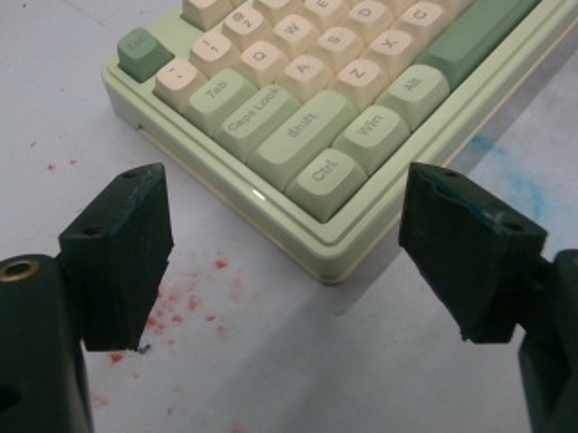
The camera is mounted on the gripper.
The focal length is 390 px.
After a quarter turn to the left, which edge would the green space bar be closer to, the top or bottom?
=> top
If a marble started at the green space bar and rolled straight toward the right edge of the photo, would it cross the photo's centre line?
=> no
